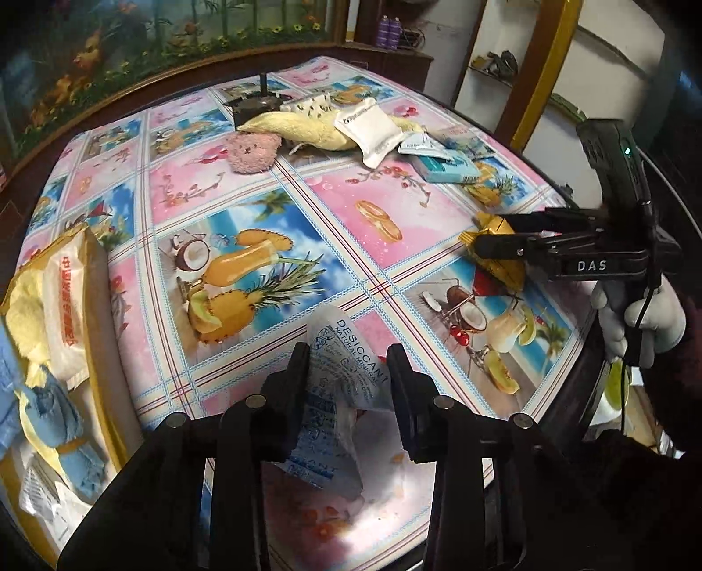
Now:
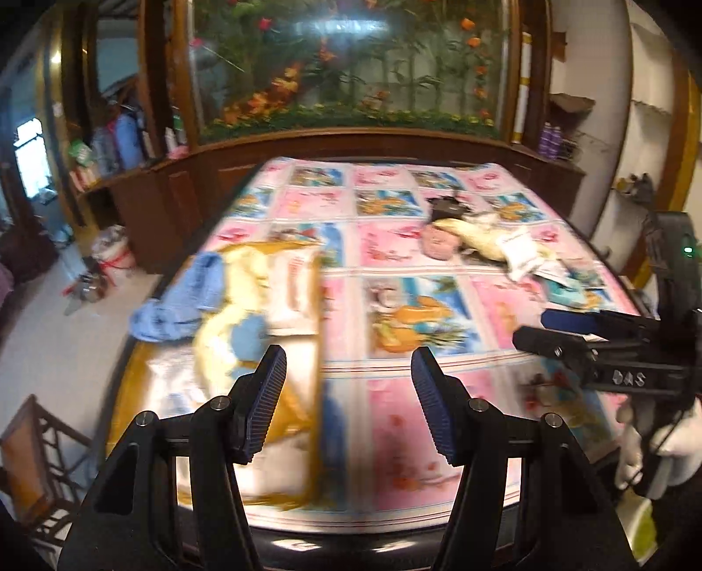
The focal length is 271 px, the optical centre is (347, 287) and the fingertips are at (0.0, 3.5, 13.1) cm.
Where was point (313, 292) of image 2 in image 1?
[89, 300]
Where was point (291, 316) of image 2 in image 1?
[72, 354]
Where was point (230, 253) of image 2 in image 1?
[14, 289]
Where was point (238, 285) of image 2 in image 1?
[24, 335]
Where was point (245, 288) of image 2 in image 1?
[31, 335]
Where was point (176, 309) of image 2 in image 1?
out of view
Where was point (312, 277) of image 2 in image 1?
[85, 277]
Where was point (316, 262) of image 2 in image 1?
[98, 248]
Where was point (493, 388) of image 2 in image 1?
[395, 335]
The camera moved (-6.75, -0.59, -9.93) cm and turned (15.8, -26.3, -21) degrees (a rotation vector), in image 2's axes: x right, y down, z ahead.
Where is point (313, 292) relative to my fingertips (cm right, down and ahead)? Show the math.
In image 1: (89, 300)
Lens distortion: too large to triangulate
Depth: about 27.4 cm
Right of the camera = (x - centre x) * depth / focal length = (313 - 347) * 27.4 / 271 = -3.4 cm
Down from the camera = (y - centre y) * depth / focal length = (292 - 287) * 27.4 / 271 = 0.5 cm
From the fingertips = (right, down, depth) - fingertips = (-3.4, 0.5, 27.4) - (0.0, 3.5, 13.1) = (-3.4, -3.0, 14.3) cm
Between the fingers? no
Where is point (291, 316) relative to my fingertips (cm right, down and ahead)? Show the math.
In image 1: (72, 354)
Lens distortion: too large to triangulate
Depth: about 25.3 cm
Right of the camera = (x - centre x) * depth / focal length = (291 - 347) * 25.3 / 271 = -5.2 cm
Down from the camera = (y - centre y) * depth / focal length = (316 - 287) * 25.3 / 271 = 2.7 cm
From the fingertips = (right, down, depth) - fingertips = (-5.2, 2.7, 25.3) - (0.0, 3.5, 13.1) = (-5.2, -0.8, 12.2) cm
Between the fingers? no
